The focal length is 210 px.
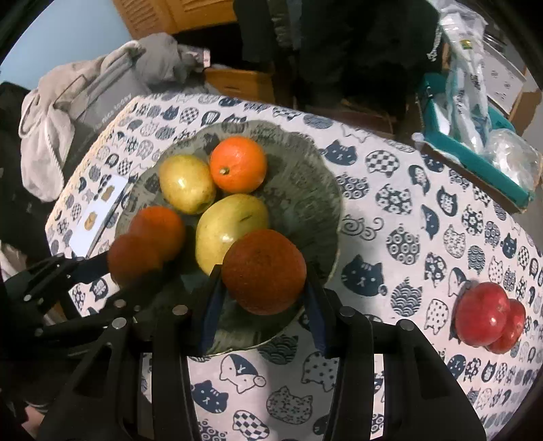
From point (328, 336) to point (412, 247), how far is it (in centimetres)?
15.4

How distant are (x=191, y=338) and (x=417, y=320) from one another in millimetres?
201

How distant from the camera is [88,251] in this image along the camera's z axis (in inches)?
9.65

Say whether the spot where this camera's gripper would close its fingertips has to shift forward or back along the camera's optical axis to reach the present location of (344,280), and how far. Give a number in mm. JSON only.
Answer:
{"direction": "forward", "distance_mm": 38}

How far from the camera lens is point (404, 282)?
0.510 feet

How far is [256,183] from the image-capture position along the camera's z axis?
21.9 cm

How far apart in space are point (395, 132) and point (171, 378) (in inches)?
26.23

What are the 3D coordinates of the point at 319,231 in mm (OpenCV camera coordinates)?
(50, 10, 181)

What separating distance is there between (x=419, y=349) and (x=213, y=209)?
16.6cm

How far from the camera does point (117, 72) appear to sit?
317mm

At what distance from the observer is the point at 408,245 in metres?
0.161

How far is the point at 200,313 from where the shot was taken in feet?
0.245

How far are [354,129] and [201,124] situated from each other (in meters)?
0.228

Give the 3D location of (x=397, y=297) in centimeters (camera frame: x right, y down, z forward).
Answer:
(12.3, 7.1, 15.2)

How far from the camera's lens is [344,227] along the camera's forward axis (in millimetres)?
193

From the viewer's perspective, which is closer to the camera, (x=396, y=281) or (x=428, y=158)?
(x=396, y=281)

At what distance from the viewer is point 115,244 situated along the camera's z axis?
133mm

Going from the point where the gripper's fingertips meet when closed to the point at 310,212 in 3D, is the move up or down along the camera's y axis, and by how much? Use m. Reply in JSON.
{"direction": "up", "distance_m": 0.043}

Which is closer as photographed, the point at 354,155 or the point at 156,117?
the point at 354,155

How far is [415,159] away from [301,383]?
0.860 ft

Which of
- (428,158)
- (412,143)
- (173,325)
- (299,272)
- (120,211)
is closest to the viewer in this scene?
(173,325)

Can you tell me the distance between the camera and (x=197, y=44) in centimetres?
63.2

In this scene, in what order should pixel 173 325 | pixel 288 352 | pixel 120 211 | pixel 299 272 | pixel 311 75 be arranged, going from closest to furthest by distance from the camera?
pixel 173 325 < pixel 299 272 < pixel 288 352 < pixel 120 211 < pixel 311 75

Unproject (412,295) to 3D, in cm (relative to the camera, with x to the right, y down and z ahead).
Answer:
(14.3, 7.2, 15.1)

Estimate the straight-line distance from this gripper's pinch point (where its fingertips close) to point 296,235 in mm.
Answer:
86

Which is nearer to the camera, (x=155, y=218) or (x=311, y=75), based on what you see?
(x=155, y=218)

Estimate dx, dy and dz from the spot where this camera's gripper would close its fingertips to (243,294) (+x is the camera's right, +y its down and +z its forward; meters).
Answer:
(-0.011, 0.000, -0.032)
